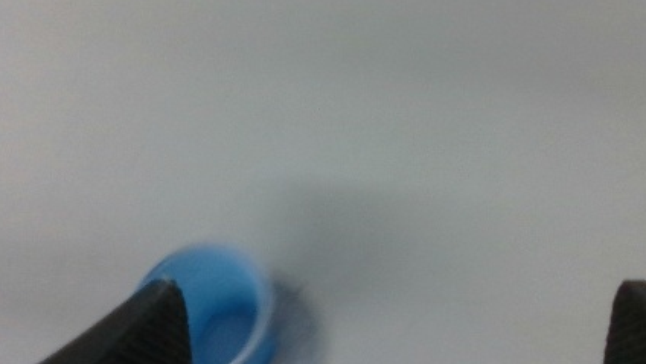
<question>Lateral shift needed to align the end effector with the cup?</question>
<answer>8.3 cm left.</answer>
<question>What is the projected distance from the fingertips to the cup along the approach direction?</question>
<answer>About 23.8 cm.</answer>
